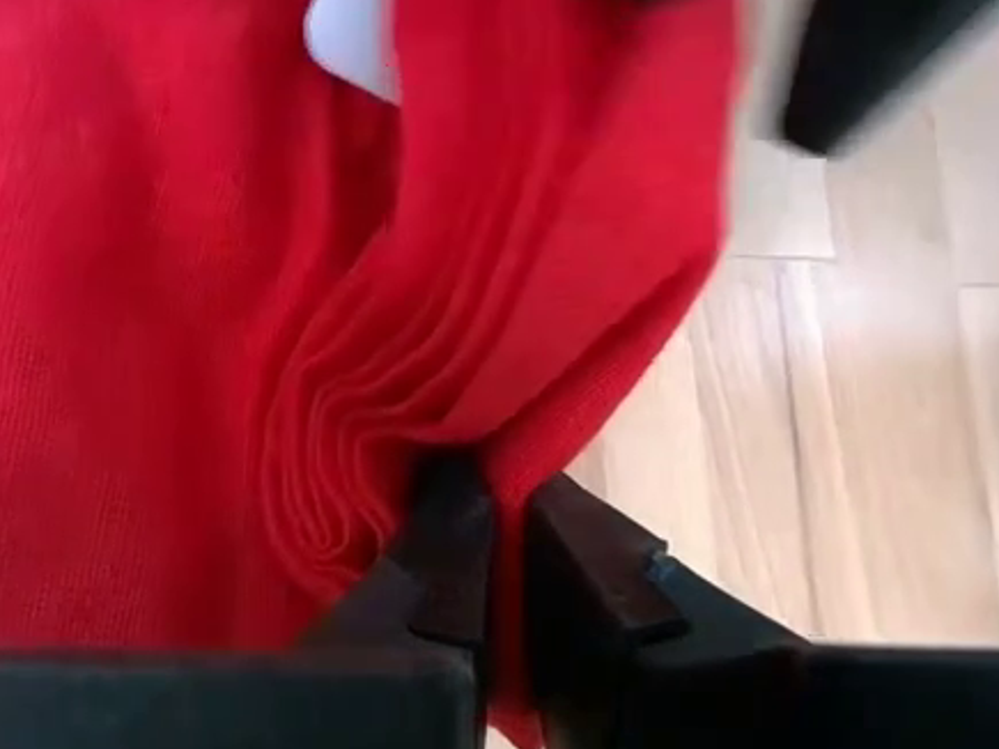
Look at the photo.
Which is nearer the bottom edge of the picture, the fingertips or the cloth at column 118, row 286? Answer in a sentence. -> The fingertips are closer to the bottom edge than the cloth at column 118, row 286.
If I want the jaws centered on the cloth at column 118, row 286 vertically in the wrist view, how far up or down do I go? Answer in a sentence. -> You need 3.2 cm up.
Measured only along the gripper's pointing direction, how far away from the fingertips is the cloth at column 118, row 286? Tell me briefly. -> Estimated 0.7 cm.
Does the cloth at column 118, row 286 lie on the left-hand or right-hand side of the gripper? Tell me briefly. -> Looks like left.
